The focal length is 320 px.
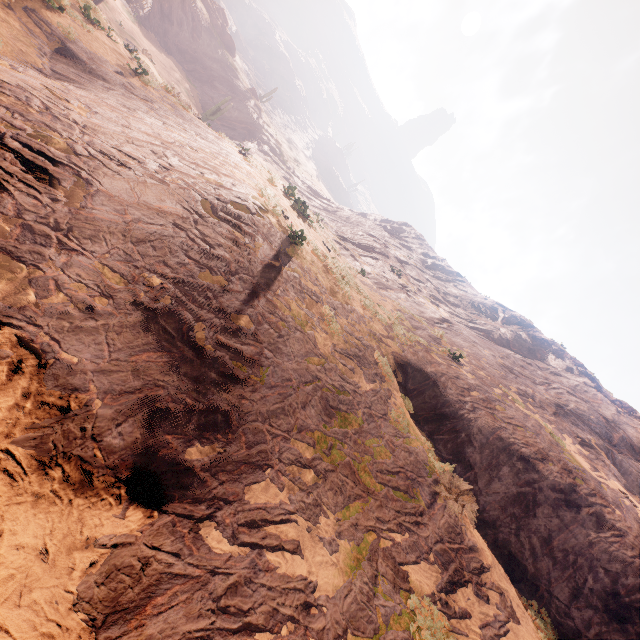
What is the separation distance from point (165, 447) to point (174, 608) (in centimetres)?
182

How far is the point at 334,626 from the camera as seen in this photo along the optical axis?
4.05 meters

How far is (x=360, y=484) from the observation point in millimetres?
6332

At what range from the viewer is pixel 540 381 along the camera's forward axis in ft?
70.9

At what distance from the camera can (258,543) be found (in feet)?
14.2

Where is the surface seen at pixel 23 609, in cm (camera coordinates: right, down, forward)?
(-264, 258, 285)

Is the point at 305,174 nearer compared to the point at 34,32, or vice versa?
the point at 34,32

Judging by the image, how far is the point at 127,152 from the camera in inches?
259

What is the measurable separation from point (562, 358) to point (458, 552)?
31588 mm

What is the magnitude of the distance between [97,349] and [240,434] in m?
2.44

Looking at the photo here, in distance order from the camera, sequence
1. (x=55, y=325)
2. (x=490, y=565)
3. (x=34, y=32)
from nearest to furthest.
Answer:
(x=55, y=325) → (x=490, y=565) → (x=34, y=32)

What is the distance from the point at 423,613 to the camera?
4895mm

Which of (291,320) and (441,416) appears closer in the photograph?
(291,320)

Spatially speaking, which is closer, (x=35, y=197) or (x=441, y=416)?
(x=35, y=197)

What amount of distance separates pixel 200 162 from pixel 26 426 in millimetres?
7082

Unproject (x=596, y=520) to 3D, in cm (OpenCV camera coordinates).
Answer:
(821, 595, 950)

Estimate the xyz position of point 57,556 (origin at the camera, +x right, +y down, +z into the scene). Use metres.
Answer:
(-2.69, 2.43, 3.28)

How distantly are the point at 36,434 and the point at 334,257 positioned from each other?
11.0m

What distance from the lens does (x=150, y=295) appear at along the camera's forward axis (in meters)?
5.30

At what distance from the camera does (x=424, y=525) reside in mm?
6547

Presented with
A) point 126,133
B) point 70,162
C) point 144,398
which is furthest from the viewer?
point 126,133

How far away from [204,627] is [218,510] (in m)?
1.19

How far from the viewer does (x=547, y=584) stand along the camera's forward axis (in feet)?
27.9
